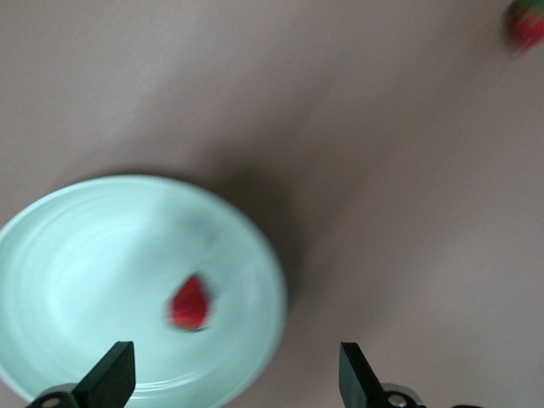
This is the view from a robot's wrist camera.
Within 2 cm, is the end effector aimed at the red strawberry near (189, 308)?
no
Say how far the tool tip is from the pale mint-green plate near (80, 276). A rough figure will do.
My estimate: 14 cm.
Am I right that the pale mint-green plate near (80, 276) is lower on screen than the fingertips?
No.
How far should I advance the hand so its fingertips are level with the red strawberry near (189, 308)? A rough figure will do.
8 cm forward.
